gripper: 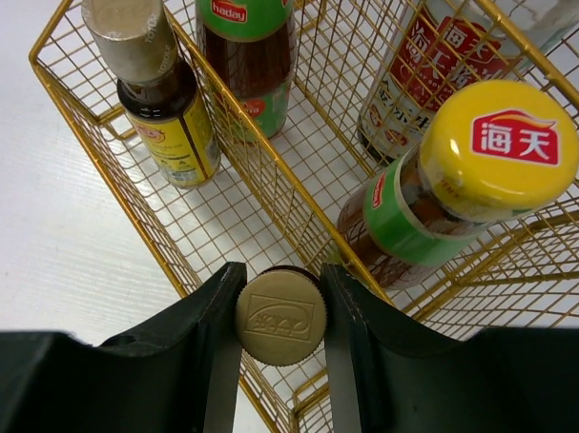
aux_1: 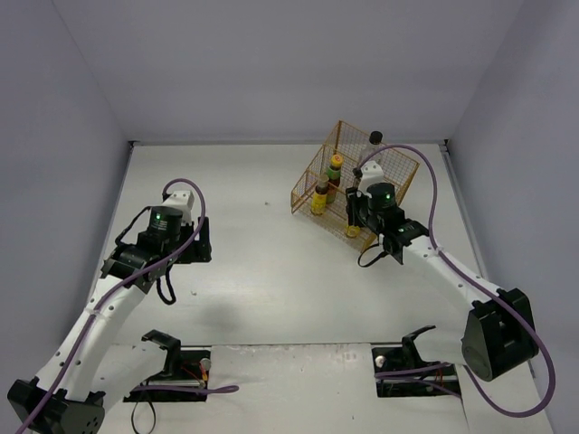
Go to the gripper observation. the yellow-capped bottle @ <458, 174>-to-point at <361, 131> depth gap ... 17.9 cm
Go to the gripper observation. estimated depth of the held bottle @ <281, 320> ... 10.3 cm
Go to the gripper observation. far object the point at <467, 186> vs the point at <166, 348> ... the point at <467, 186>
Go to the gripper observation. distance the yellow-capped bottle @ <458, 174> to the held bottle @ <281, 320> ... 5.8 cm
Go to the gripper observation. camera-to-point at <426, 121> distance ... 19.5 cm
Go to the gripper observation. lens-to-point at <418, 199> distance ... 10.4 cm
